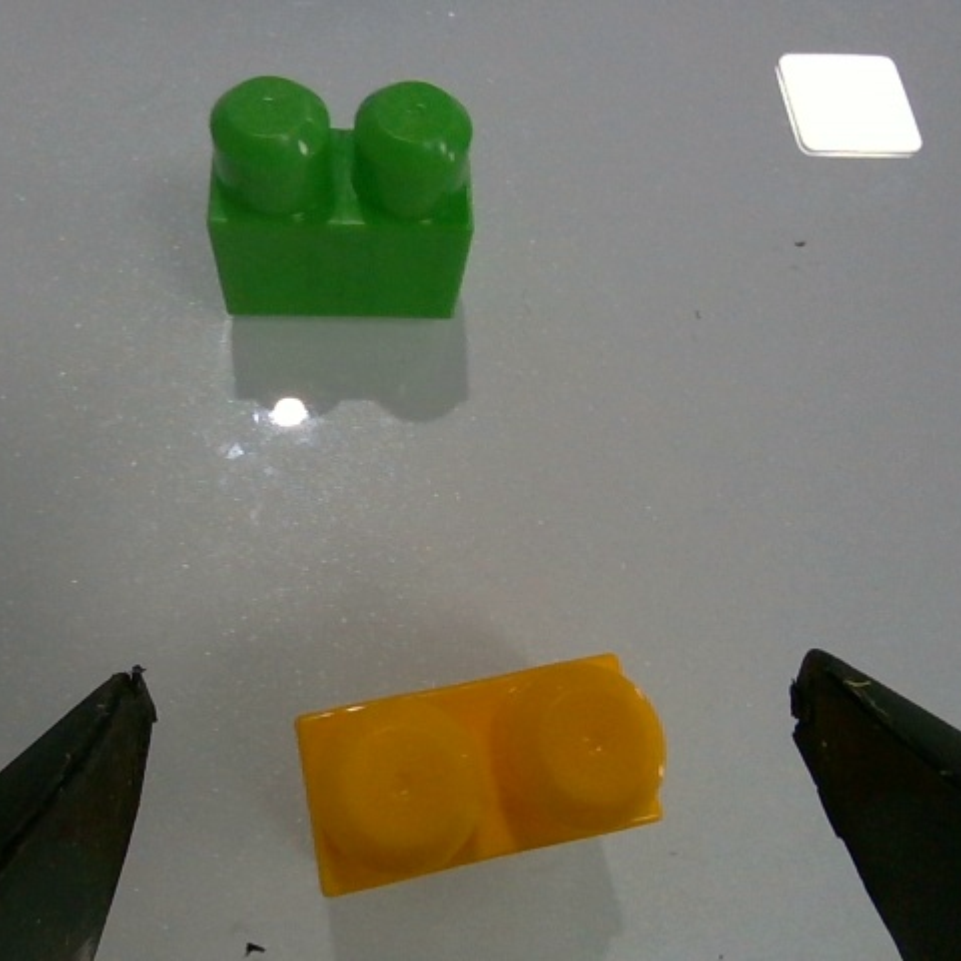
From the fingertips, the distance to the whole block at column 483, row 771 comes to 4.1 centimetres.
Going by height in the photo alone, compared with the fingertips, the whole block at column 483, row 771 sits lower.
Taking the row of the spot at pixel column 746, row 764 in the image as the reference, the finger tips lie above it.
